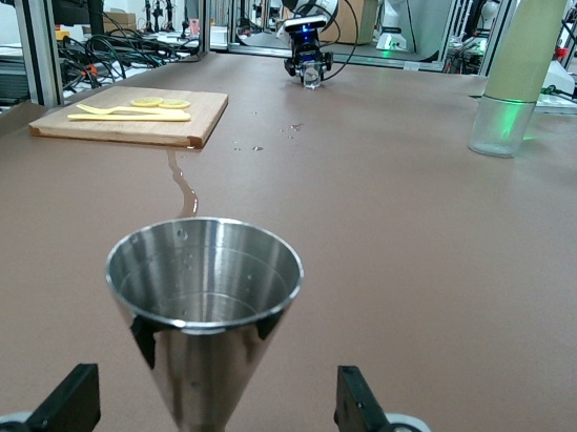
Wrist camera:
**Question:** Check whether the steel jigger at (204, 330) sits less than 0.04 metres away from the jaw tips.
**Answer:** No

